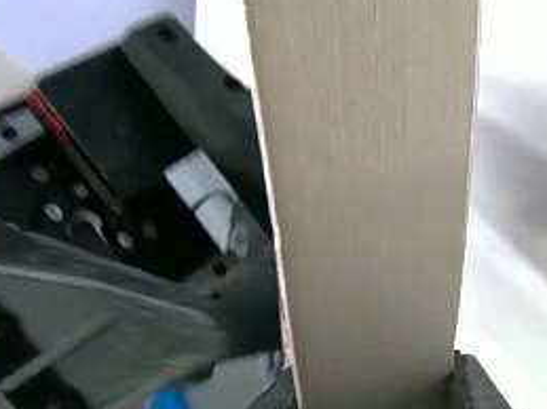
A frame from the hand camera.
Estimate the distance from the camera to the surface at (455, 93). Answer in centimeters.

9.2 centimetres.

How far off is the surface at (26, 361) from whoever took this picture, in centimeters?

24.7 centimetres.

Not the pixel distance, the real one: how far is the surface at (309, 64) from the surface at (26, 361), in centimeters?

18.7 centimetres.

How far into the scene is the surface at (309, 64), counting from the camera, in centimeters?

8.5 centimetres.

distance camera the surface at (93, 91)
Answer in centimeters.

30.5 centimetres.

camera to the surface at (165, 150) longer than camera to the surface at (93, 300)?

Yes.

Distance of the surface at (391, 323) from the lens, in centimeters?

11.0 centimetres.

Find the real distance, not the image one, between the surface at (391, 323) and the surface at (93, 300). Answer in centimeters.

13.2 centimetres.

